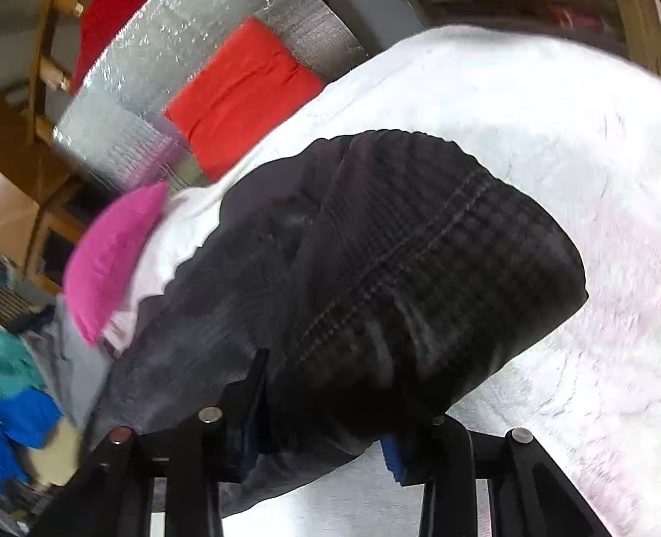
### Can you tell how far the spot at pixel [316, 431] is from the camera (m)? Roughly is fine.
It's about 0.09 meters away.

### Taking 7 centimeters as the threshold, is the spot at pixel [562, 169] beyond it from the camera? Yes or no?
Yes

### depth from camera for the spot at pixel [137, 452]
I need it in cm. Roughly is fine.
Somewhere near 6 centimeters.

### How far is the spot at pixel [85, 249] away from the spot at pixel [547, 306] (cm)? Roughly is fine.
Roughly 77 centimeters.

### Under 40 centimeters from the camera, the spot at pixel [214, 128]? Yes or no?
No

